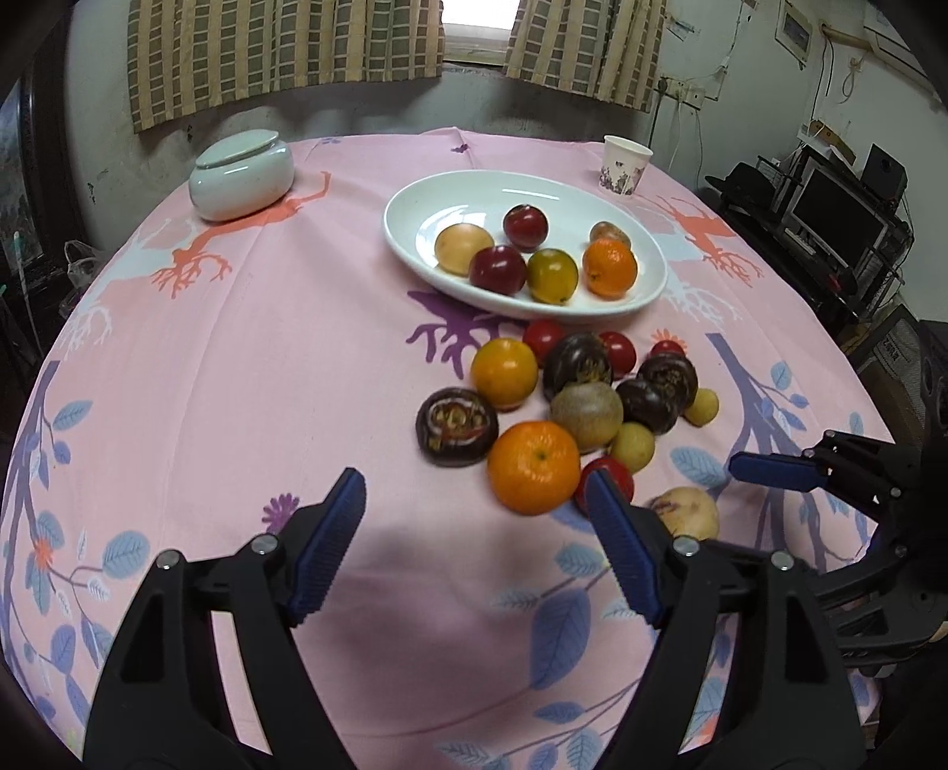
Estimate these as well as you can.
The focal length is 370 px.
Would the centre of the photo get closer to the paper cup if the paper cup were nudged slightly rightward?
No
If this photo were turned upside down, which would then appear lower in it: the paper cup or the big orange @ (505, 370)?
The paper cup
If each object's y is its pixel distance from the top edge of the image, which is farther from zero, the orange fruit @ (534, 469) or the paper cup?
The orange fruit
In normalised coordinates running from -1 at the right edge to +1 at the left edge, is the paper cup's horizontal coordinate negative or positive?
Negative
